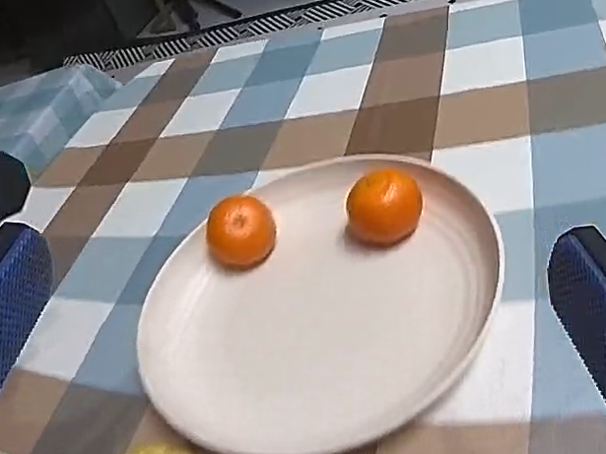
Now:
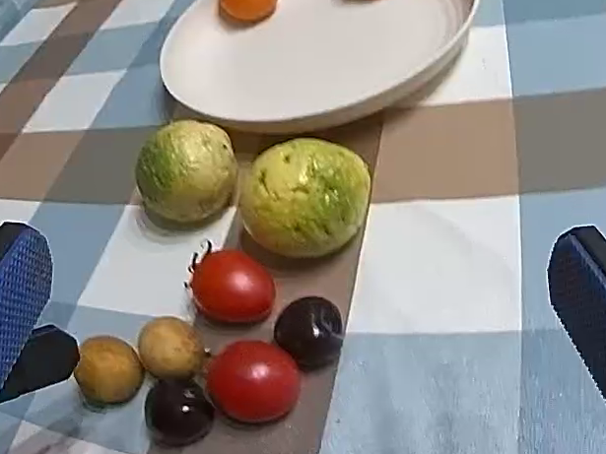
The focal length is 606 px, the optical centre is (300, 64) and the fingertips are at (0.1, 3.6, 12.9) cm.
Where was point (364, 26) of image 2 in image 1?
[369, 290]
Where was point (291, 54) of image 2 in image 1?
[285, 324]
